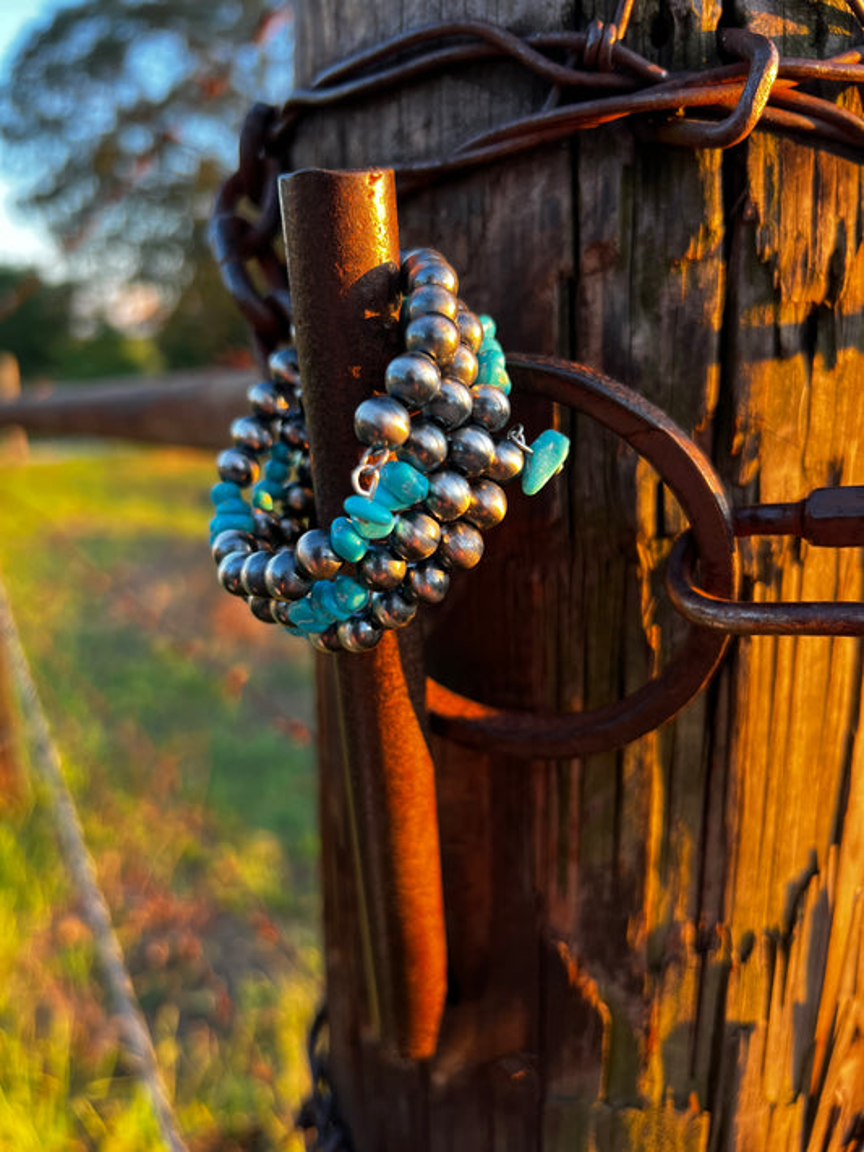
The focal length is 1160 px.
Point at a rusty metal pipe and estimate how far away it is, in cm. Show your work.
Pixel: (384, 674)
Endpoints: (326, 175), (417, 1057)
Size in the image = sqrt((417 - 326)**2 + (1057 - 175)**2) = 887 px
Real size ~ 18.3 cm
Distance from the camera = focal length * real size / size in the image = 1160 * 18.3 / 887 = 23.9 cm
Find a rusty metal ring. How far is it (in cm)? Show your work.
Pixel: (712, 572)
Endpoints: (569, 754), (654, 407)
Size in the image = sqrt((654 - 569)**2 + (754 - 407)**2) = 357 px
Real size ~ 7.1 cm
Distance from the camera = focal length * real size / size in the image = 1160 * 7.1 / 357 = 23.1 cm
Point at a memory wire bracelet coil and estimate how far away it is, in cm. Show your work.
Pixel: (389, 478)
Endpoints: (260, 618), (493, 323)
Size in the image = sqrt((493 - 260)**2 + (618 - 323)**2) = 376 px
Real size ~ 7.0 cm
Distance from the camera = focal length * real size / size in the image = 1160 * 7.0 / 376 = 21.6 cm
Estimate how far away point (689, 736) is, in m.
0.253
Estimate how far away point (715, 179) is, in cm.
22.5
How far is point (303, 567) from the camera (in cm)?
21.3
